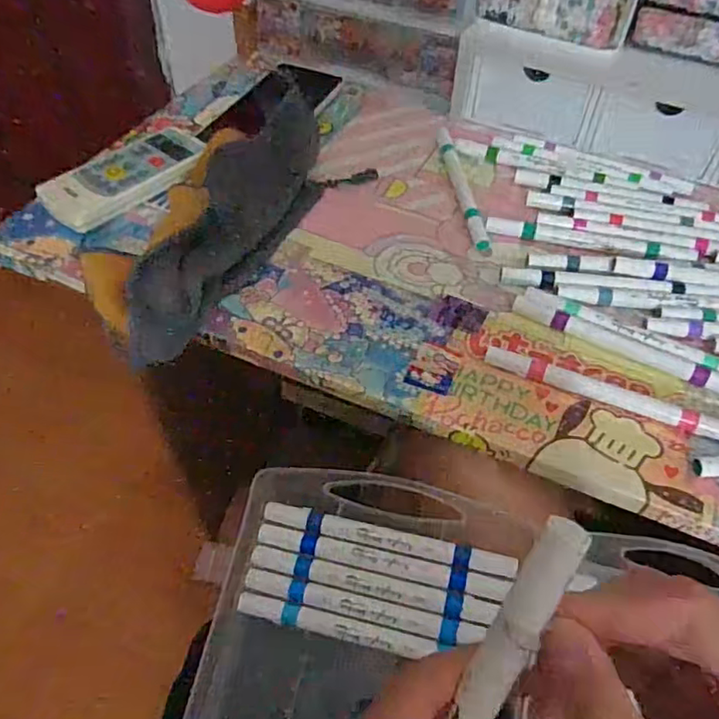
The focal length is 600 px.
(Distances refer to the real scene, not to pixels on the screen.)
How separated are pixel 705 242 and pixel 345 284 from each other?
0.945ft

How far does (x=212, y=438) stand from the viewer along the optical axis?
1.277 feet

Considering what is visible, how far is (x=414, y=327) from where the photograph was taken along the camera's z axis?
41.5 cm

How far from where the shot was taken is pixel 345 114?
596 millimetres

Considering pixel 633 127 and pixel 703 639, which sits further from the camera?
pixel 633 127

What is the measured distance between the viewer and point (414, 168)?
0.531 m

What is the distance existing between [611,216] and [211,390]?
1.123ft

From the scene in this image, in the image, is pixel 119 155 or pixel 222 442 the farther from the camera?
pixel 119 155

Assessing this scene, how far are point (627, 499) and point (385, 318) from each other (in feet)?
0.637

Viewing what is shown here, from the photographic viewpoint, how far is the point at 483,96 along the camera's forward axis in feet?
1.866

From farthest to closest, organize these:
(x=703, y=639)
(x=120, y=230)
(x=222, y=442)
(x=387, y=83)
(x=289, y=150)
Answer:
(x=387, y=83) > (x=289, y=150) > (x=120, y=230) > (x=222, y=442) > (x=703, y=639)

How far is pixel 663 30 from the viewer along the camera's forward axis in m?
0.512

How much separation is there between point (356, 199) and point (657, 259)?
24.4cm

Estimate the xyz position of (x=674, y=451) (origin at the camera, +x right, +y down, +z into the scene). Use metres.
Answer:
(0.191, 0.057, 0.351)

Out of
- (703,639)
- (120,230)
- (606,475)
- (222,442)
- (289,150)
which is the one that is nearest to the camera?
(703,639)

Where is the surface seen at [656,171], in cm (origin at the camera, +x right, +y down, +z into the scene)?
(26.8, -16.7, 53.0)

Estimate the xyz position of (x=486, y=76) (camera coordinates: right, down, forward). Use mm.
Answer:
(119, -260, 559)

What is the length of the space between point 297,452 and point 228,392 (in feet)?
0.194

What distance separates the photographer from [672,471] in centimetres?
34.3

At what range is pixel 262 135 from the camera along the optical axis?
1.725 feet

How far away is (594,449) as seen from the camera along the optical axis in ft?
1.167

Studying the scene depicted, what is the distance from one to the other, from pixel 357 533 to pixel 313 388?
3.82 inches

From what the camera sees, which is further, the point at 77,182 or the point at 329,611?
the point at 77,182
